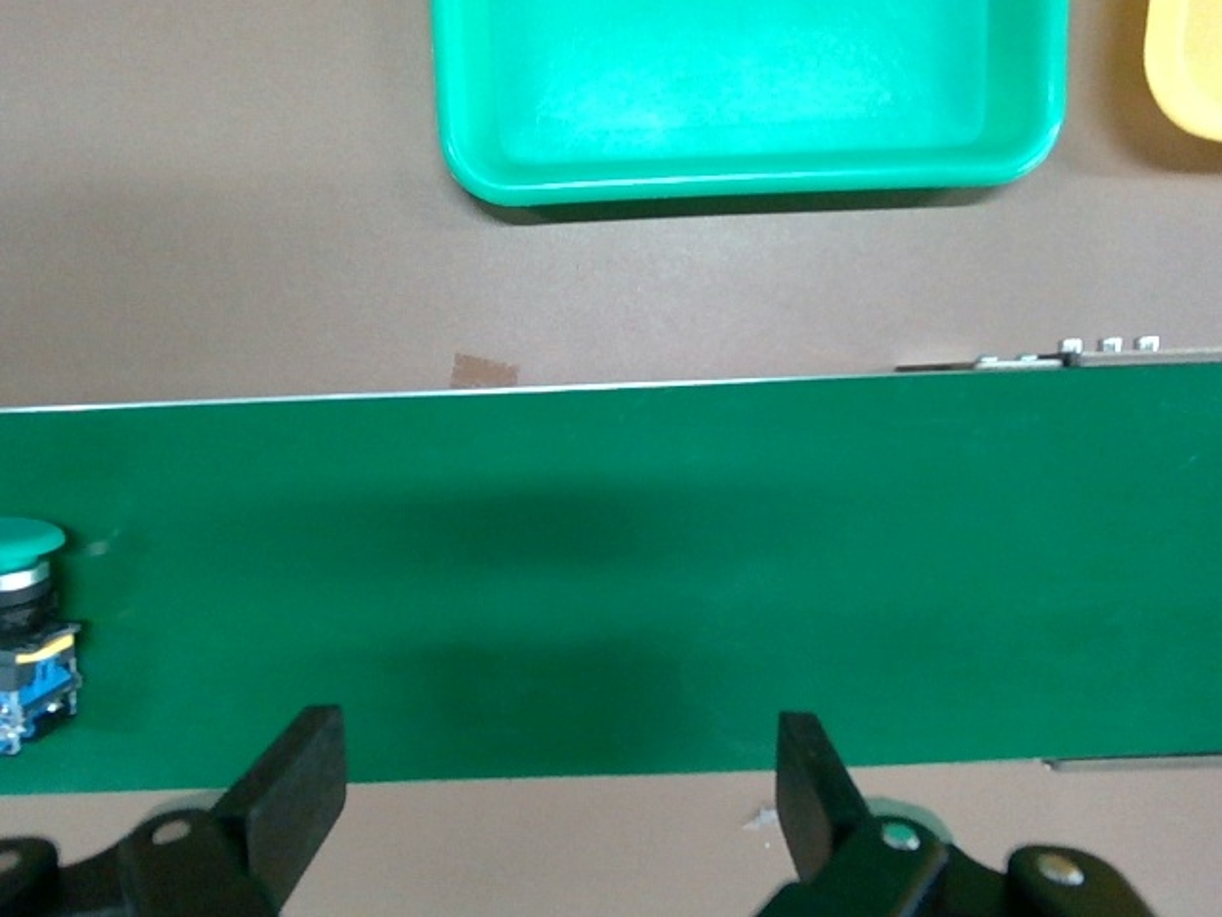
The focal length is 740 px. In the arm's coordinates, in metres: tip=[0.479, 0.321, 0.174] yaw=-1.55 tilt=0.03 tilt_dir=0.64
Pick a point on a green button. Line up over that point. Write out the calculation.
Green button: pixel (27, 539)
Going straight down, the gripper lands at: (589, 595)
Gap right in the image ≈ -0.203 m
Gap up in the image ≈ 0.024 m
Image right, in the arm's axes = (cos(yaw), sin(yaw)) = (cos(-1.55), sin(-1.55)) = (0.021, -1.000)
Image up, in the arm's axes = (-sin(yaw), cos(yaw)) = (1.000, 0.021)
Move = gap right · image right + gap up · image up = -0.203 · (0.021, -1.000) + 0.024 · (1.000, 0.021) = (0.020, 0.204) m
Target = tip + move = (0.479, 0.321) + (0.020, 0.204) = (0.499, 0.525) m
Length of the move = √(0.020² + 0.204²) = 0.205 m
Lined up already (within 0.02 m)? 0.205 ≥ 0.02, so no
